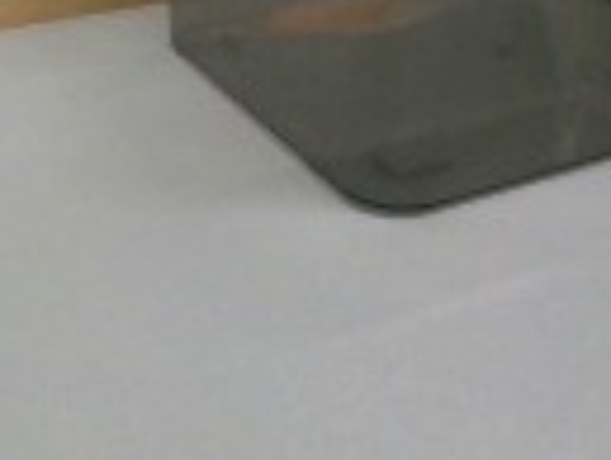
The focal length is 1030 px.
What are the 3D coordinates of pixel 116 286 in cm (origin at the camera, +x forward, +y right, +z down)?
(28.1, -5.3, 1.6)

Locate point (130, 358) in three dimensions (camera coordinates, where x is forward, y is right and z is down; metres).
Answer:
(0.256, -0.044, 0.032)

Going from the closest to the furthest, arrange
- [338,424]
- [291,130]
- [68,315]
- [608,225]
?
[338,424]
[68,315]
[608,225]
[291,130]

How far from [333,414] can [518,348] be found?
54 mm

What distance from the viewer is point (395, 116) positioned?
0.30 metres

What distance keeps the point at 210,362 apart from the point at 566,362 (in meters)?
0.09

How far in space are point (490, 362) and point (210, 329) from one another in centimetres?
7.1

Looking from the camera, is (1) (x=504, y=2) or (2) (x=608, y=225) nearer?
(1) (x=504, y=2)

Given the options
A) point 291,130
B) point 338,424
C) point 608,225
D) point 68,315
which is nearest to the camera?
point 338,424

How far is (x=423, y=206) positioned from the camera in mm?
319

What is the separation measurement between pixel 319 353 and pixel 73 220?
94 mm

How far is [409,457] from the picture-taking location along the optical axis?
0.23 meters

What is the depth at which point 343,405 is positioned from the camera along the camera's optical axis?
24.4cm

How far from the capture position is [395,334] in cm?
26.8

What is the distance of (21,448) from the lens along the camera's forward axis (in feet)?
0.75

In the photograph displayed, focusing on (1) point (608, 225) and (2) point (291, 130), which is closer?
(1) point (608, 225)

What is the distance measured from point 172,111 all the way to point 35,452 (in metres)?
0.17

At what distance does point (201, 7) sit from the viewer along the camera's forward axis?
380mm

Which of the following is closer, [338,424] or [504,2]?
[338,424]

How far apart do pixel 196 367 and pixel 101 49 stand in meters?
0.20

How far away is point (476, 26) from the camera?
0.29m

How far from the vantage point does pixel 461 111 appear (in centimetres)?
30.2

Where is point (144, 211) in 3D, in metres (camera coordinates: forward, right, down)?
(0.314, -0.050, -0.006)
